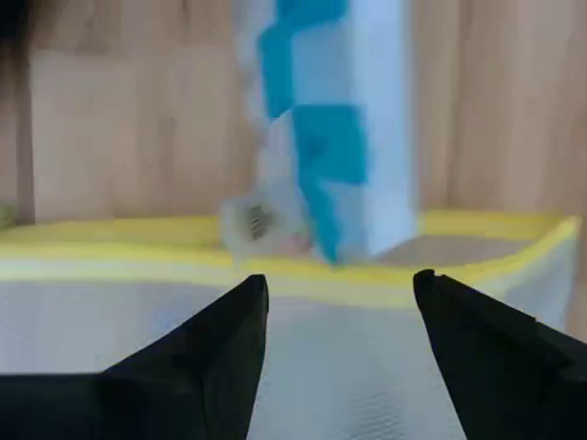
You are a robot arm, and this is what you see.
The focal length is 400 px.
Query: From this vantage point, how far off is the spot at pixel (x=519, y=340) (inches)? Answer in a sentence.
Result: The range from the camera to the spot at pixel (x=519, y=340) is 2.6 inches.
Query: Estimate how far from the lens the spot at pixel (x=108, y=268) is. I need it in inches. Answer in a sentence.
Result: The spot at pixel (x=108, y=268) sits 8.1 inches from the camera.
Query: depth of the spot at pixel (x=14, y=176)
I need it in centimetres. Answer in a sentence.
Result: Seen from the camera, the spot at pixel (x=14, y=176) lies at a depth of 19.4 centimetres.
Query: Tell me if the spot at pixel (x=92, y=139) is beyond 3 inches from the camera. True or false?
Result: True.
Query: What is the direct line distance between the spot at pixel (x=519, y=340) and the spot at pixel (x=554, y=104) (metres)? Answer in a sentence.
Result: The distance of the spot at pixel (x=519, y=340) from the spot at pixel (x=554, y=104) is about 0.239 metres.
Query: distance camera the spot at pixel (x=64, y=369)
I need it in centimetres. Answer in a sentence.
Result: The camera sees the spot at pixel (x=64, y=369) at a depth of 20.9 centimetres.
